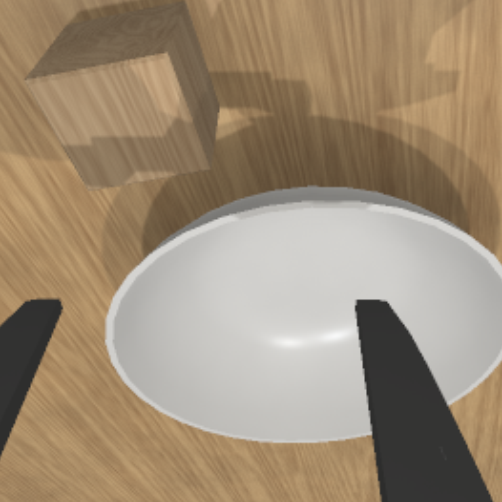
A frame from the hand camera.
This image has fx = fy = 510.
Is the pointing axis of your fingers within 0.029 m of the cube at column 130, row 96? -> No
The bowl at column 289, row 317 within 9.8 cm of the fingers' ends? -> No
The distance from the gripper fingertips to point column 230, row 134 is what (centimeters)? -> ~8.8 cm
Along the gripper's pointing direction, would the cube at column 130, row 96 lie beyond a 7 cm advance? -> No
